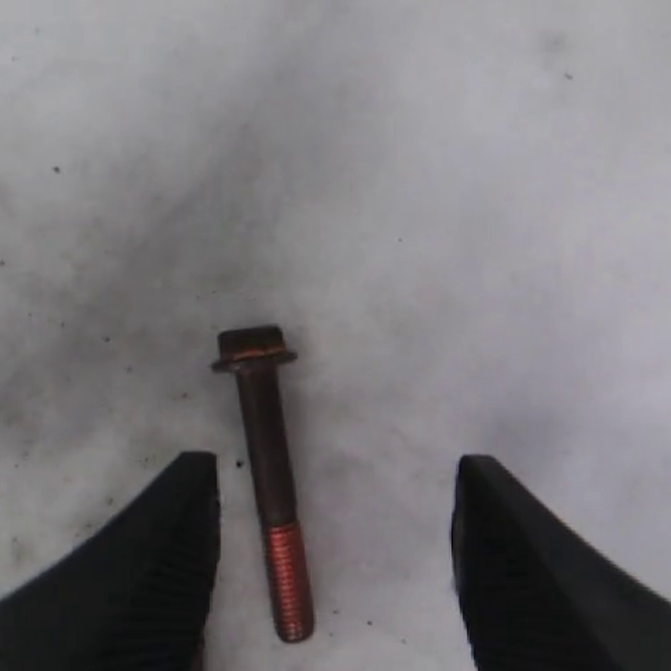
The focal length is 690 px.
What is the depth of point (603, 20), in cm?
20.4
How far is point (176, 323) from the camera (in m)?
0.169
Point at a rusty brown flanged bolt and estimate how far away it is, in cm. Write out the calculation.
Position in the image: (264, 467)
Edge pixels: (252, 328), (272, 621)
Size in the image = √((272 − 252)² + (621 − 328)²) = 294 px
True size ≈ 6.9 cm
Distance = focal length × true size / size in the image = 690 × 6.9 / 294 = 16.2 cm
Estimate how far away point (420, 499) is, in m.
0.176
